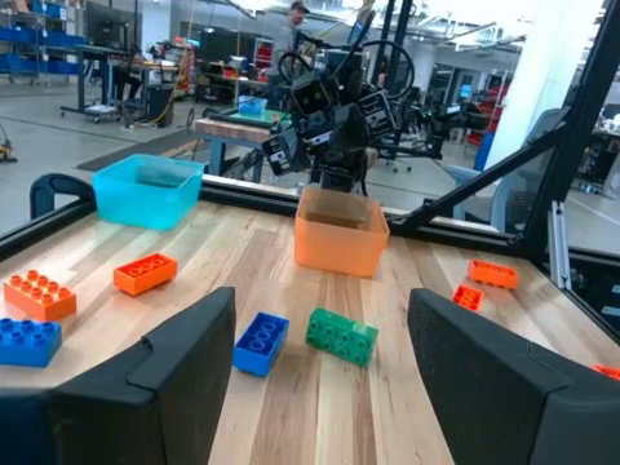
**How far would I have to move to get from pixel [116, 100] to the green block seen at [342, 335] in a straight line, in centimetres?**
I'd say 510.0 cm.

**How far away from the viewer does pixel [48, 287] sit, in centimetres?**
It's about 38.2 cm away.

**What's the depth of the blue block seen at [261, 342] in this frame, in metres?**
Roughly 0.361 m from the viewpoint.

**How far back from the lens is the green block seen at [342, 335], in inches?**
Looks like 15.3 in.

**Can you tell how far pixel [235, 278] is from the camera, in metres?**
Pixel [235, 278] sits about 0.507 m away.

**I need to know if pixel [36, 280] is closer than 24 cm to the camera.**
No.

